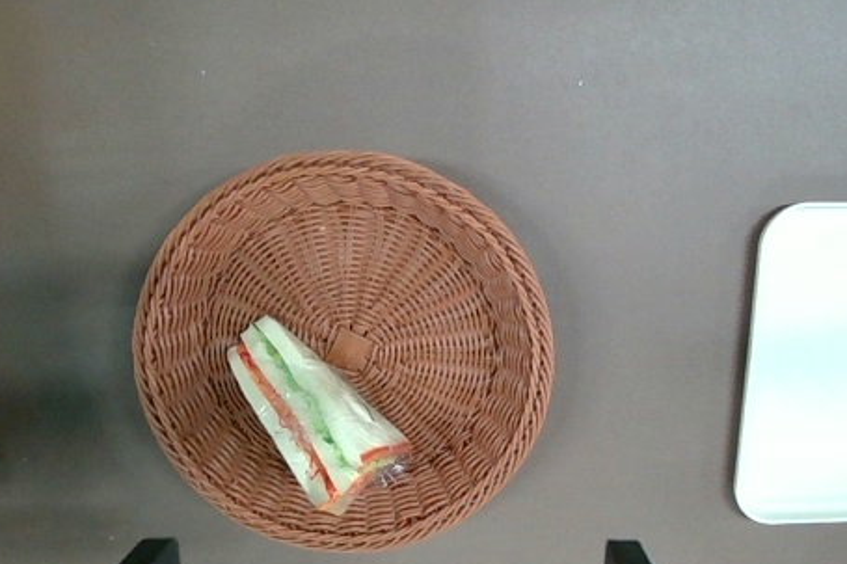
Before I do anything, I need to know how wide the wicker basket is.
29.4 cm

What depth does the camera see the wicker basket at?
53.5 cm

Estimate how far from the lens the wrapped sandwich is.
48.0 cm

